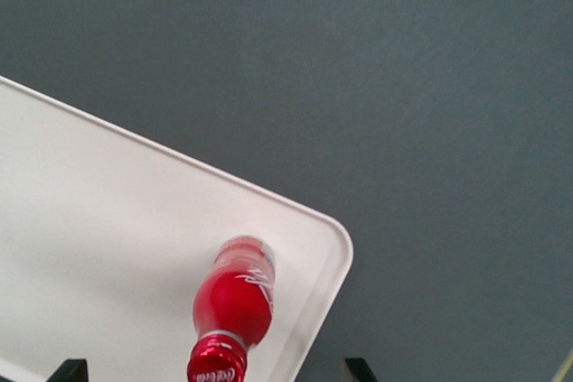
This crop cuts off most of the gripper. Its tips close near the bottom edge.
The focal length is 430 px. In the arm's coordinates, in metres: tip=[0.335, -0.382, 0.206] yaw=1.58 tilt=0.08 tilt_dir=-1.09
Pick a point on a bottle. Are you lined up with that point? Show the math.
Bottle: pixel (235, 313)
Spot straight below the gripper: (214, 352)
Error right in the picture: about 0.005 m
Error up in the picture: about -0.001 m
Picture right, in the arm's axes = (cos(yaw), sin(yaw)) = (cos(1.58), sin(1.58)) = (-0.009, 1.000)
Picture up, in the arm's axes = (-sin(yaw), cos(yaw)) = (-1.000, -0.009)
Move = error right * picture right + error up * picture up = 0.005 * (-0.009, 1.000) + (-0.001) * (-1.000, -0.009) = (0.001, 0.005) m
New position = tip + move = (0.335, -0.382) + (0.001, 0.005) = (0.336, -0.377) m
Distance to move = sqrt(0.001^2 + 0.005^2) = 0.005 m
Lined up (within 0.02 m)? 0.005 < 0.02, so yes
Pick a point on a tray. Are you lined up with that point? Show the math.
Tray: pixel (54, 251)
Spot straight below the gripper: (214, 352)
Error right in the picture: about -0.163 m
Error up in the picture: about -0.008 m (measured in the arm's xy plane; from this camera angle, the point appears above the landing spot)
Picture right, in the arm's axes = (cos(yaw), sin(yaw)) = (cos(1.58), sin(1.58)) = (-0.009, 1.000)
Picture up, in the arm's axes = (-sin(yaw), cos(yaw)) = (-1.000, -0.009)
Move = error right * picture right + error up * picture up = -0.163 * (-0.009, 1.000) + (-0.008) * (-1.000, -0.009) = (0.009, -0.163) m
New position = tip + move = (0.335, -0.382) + (0.009, -0.163) = (0.344, -0.545) m
Distance to move = sqrt(0.009^2 + (-0.163)^2) = 0.163 m
Lined up (within 0.02 m)? 0.163 >= 0.02, so no
